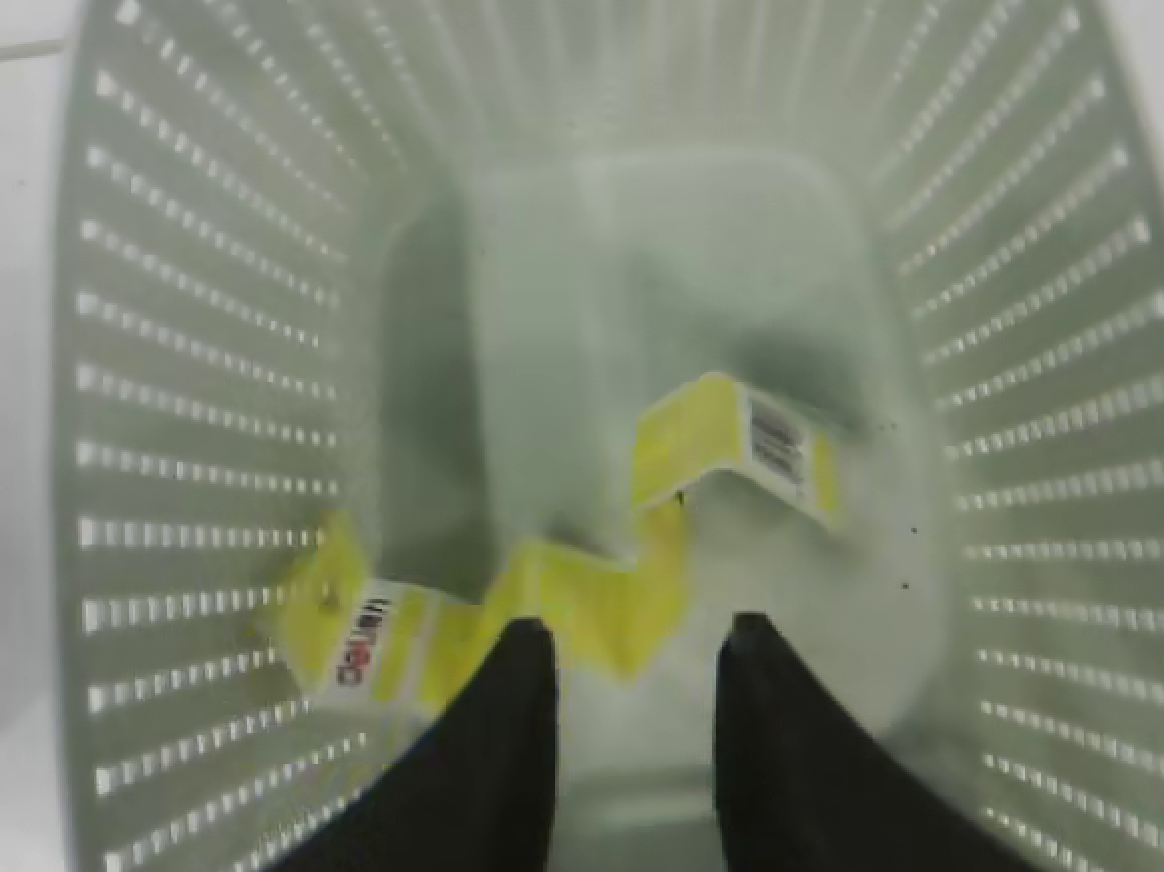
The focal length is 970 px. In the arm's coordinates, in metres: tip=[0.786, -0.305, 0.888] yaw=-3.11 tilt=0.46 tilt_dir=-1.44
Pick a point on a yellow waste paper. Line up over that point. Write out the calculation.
Yellow waste paper: pixel (580, 596)
Going straight down, the gripper lands at: (644, 573)
Offset right in the image ≈ -0.013 m
Offset up in the image ≈ -0.004 m
Image right, in the arm's axes = (cos(yaw), sin(yaw)) = (cos(-3.11), sin(-3.11)) = (-1.000, -0.032)
Image up, in the arm's axes = (-sin(yaw), cos(yaw)) = (0.032, -1.000)
Move = offset right × image right + offset up × image up = -0.013 × (-1.000, -0.032) + (-0.004) × (0.032, -1.000) = (0.013, 0.004) m
Goal = tip + move = (0.786, -0.305) + (0.013, 0.004) = (0.799, -0.301) m
Length of the move = √(0.013² + 0.004²) = 0.014 m
Lined up to begin with (within 0.02 m)? 0.014 < 0.02, so yes
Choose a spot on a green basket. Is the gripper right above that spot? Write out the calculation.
Green basket: pixel (199, 401)
Going straight down, the gripper lands at: (644, 573)
Offset right in the image ≈ -0.079 m
Offset up in the image ≈ 0.035 m
Image right, in the arm's axes = (cos(yaw), sin(yaw)) = (cos(-3.11), sin(-3.11)) = (-1.000, -0.032)
Image up, in the arm's axes = (-sin(yaw), cos(yaw)) = (0.032, -1.000)
Move = offset right × image right + offset up × image up = -0.079 × (-1.000, -0.032) + 0.035 × (0.032, -1.000) = (0.080, -0.032) m
Goal = tip + move = (0.786, -0.305) + (0.080, -0.032) = (0.866, -0.337) m
Length of the move = √(0.080² + (-0.032)²) = 0.086 m
Lined up (within 0.02 m)? 0.086 ≥ 0.02, so no
